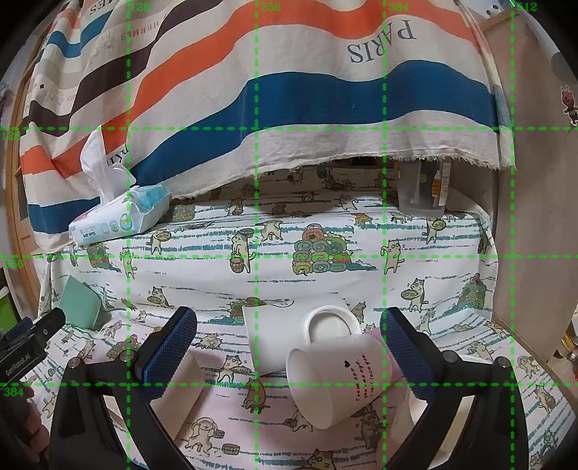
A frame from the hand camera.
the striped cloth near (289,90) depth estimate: 197 mm
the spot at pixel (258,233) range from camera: 278 mm
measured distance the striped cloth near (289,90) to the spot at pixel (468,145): 208 mm
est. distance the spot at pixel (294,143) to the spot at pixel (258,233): 119 mm
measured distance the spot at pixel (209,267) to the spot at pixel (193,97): 253 mm
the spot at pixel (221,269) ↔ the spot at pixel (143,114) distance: 308 mm
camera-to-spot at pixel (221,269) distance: 281 mm
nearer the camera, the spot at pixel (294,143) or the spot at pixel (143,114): the spot at pixel (294,143)
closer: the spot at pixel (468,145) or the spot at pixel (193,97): the spot at pixel (468,145)
